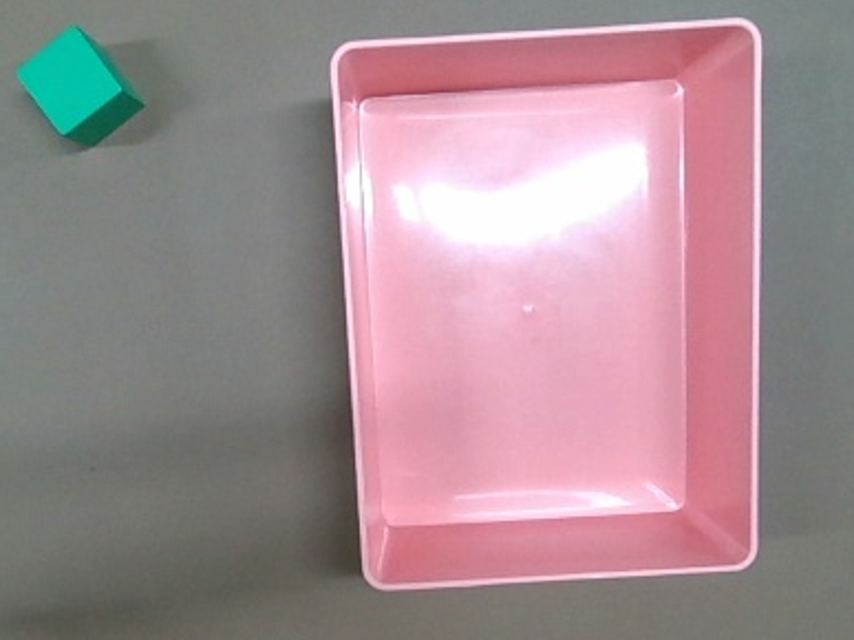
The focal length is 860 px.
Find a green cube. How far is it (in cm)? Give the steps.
Position in the image: (84, 96)
Opposite edges: (44, 114), (111, 64)
Size in the image = sqrt((111 - 44)**2 + (114 - 64)**2) = 84 px
Actual size ~ 5.3 cm
Distance = focal length * actual size / size in the image = 860 * 5.3 / 84 = 54.3 cm
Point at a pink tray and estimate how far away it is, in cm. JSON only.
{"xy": [550, 188], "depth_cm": 57.9}
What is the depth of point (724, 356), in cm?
53.8
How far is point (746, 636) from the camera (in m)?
0.633
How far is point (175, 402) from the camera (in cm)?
60.8
